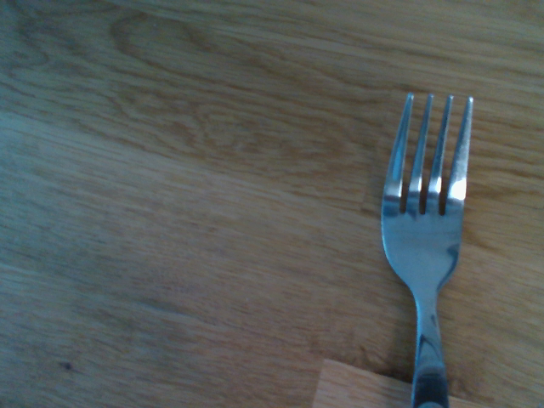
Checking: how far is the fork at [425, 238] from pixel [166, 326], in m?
0.098 metres
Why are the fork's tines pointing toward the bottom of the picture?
They actually point toward the top.
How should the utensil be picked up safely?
Grip it by the handle near the bottom of the view, keeping clear of the pointed ends.
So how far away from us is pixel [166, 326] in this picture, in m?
0.185 metres
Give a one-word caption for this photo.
Fork
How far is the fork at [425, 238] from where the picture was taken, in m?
0.185 metres
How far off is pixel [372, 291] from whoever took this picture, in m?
0.187 metres
